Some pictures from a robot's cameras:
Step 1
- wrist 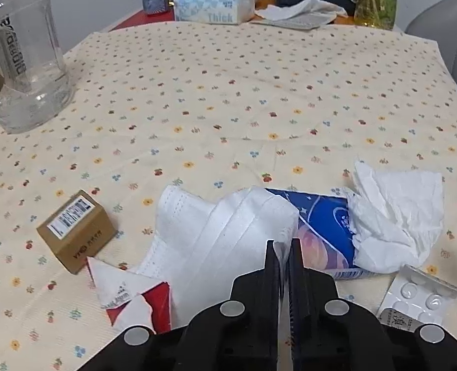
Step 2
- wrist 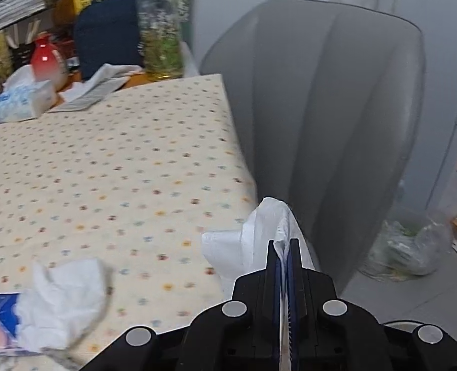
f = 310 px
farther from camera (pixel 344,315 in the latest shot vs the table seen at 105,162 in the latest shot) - The table seen at 105,162 in the latest shot
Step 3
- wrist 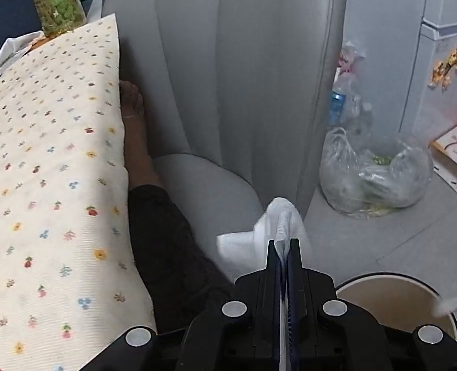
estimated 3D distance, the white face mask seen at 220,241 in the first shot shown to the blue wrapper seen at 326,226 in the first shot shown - 2.4 inches
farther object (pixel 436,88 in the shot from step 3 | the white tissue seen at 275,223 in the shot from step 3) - Pixel 436,88 in the shot from step 3
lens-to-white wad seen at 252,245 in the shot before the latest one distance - 5.8 inches
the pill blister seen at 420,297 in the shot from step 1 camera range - 5.9 inches
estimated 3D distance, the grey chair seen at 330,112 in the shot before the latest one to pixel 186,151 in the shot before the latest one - 10.7 inches
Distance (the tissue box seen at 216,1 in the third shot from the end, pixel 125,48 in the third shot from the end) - 7.0 inches
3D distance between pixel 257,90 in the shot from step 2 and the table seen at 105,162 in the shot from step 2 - 14.0 inches
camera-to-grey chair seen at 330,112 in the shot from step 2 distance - 19.7 inches
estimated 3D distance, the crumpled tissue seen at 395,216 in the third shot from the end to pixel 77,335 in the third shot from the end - 8.2 inches
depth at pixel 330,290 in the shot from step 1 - 3.5 inches
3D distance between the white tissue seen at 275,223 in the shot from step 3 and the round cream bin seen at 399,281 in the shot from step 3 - 14.9 inches
